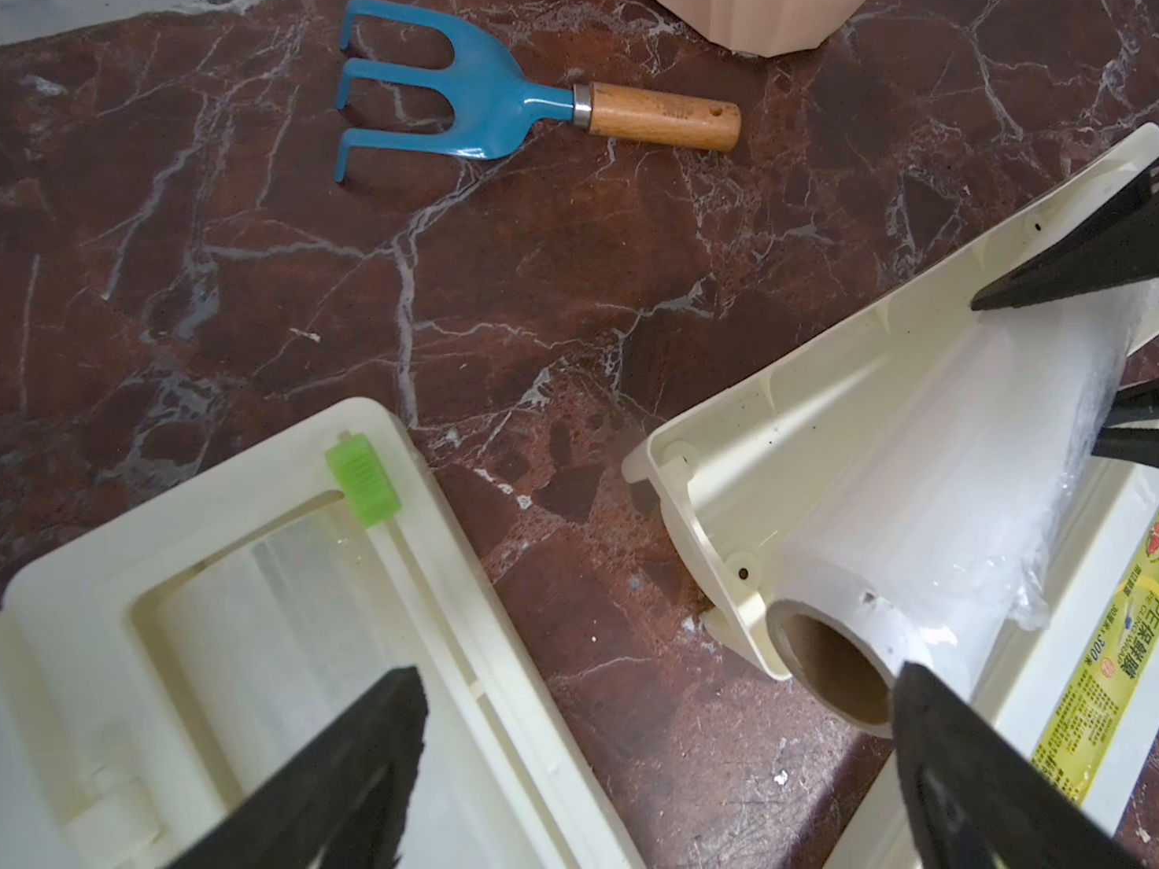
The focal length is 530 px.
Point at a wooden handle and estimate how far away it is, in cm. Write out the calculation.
Position in the image: (629, 113)
Opposite edges: (591, 107), (739, 129)
Size in the image = sqrt((739 - 591)**2 + (129 - 107)**2) = 150 px
Physical size ~ 7.8 cm
Distance = focal length * physical size / size in the image = 530 * 7.8 / 150 = 27.6 cm
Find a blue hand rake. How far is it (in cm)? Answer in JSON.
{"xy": [497, 104], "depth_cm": 24.6}
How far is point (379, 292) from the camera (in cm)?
23.4
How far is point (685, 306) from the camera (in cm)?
27.0
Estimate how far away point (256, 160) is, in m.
0.234
